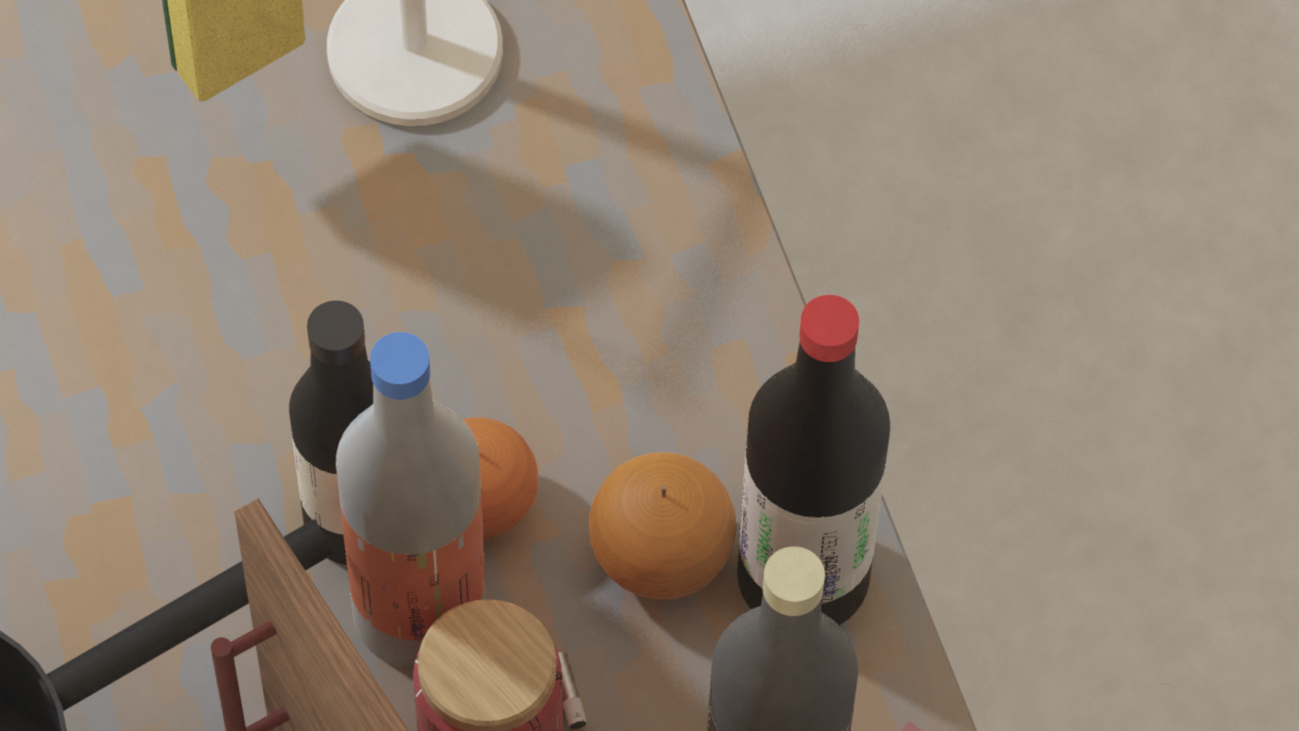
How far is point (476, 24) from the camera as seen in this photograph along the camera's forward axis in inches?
103.71

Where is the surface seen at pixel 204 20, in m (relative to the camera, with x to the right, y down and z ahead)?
(-0.251, -0.194, 2.449)

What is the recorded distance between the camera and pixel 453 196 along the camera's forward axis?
259.3cm

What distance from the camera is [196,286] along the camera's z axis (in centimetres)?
256.2

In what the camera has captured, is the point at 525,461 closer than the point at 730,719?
No

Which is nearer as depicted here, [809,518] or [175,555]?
[809,518]

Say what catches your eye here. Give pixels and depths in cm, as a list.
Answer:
- jar (488,672): 233.9 cm

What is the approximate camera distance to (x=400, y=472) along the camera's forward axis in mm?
2261

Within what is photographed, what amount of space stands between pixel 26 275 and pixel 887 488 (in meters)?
1.014

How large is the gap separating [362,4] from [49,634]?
447 millimetres

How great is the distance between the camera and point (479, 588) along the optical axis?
2.410m

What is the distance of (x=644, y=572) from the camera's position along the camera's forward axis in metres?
2.418

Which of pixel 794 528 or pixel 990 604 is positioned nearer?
pixel 794 528

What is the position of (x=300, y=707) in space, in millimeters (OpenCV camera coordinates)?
(-184, 180, 2290)

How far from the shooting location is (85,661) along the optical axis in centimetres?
234.0

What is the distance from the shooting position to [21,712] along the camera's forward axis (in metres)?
2.428

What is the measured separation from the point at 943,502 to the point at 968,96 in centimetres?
37.3

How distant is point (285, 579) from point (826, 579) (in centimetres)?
36.8
